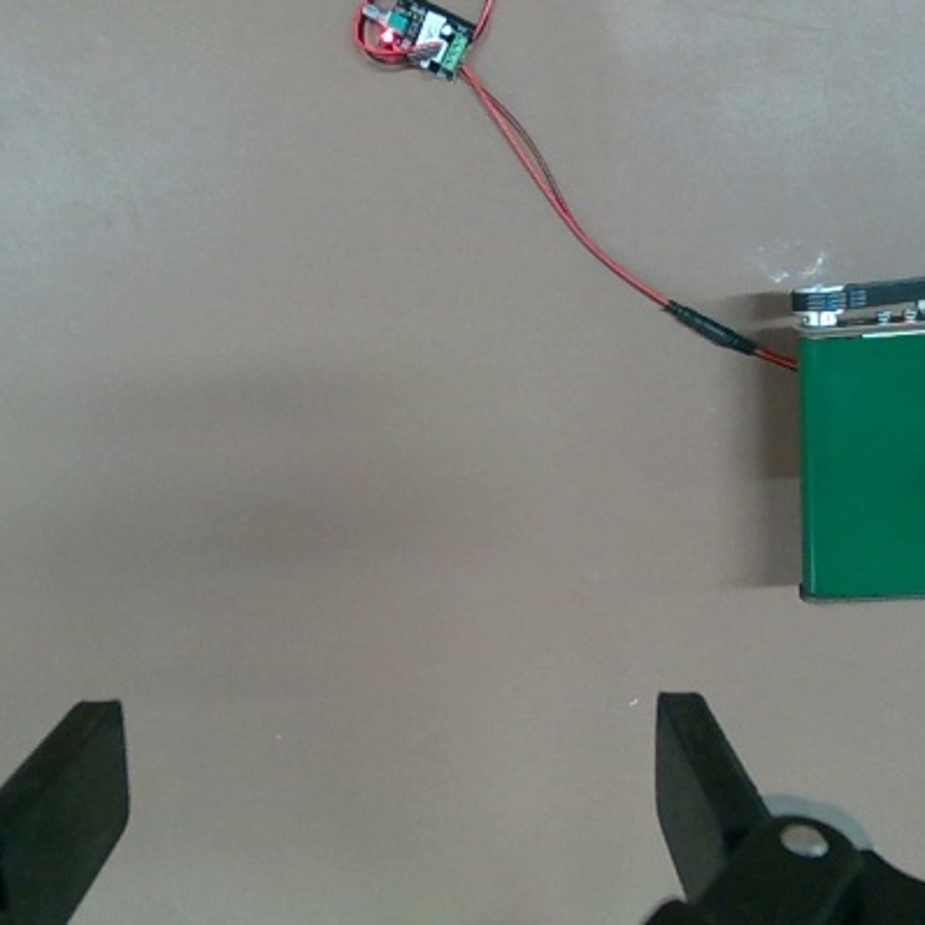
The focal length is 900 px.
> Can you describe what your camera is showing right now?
I'm looking at a plain, mostly empty surface with my two gripper fingers at the bottom of the view. A small electronic board sits near the top, and wires run from it towards a boxy object at the right edge.
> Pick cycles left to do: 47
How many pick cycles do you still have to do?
47 pick cycles
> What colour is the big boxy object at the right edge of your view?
The boxy object is green.
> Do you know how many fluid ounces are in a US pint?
16 US fluid ounces
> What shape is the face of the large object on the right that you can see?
Rectangular, partly cut off
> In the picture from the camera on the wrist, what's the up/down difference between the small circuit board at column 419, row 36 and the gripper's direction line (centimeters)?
up: 22.9 centimeters
